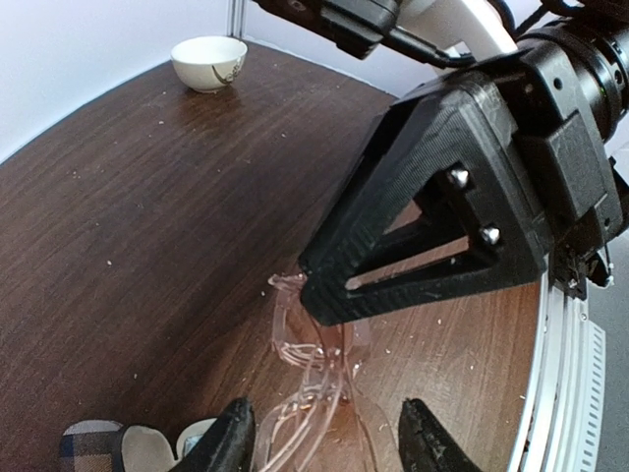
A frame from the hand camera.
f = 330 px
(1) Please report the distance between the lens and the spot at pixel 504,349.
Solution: approximately 11.5 inches
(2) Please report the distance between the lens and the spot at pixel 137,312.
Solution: approximately 9.8 inches
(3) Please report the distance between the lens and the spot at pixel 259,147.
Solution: approximately 15.6 inches
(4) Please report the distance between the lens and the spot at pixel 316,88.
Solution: approximately 20.2 inches
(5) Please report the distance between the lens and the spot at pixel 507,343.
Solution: approximately 11.7 inches
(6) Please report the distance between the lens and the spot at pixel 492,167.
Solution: approximately 3.1 inches
